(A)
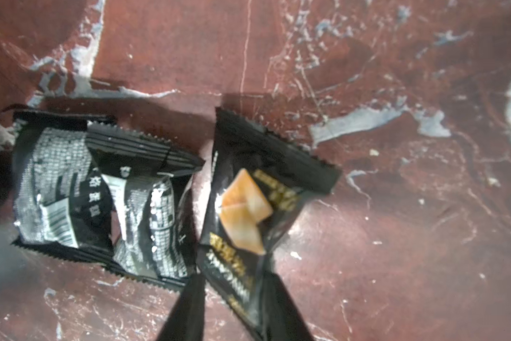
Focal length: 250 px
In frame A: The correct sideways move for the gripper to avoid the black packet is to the right.
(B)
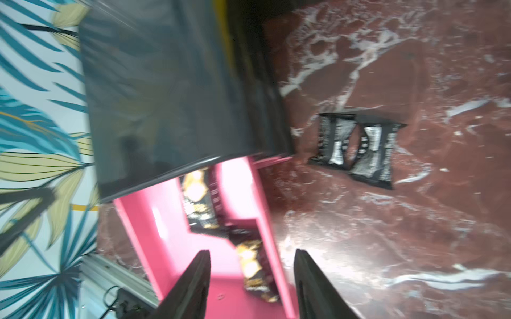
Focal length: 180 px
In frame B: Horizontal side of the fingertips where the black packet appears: right
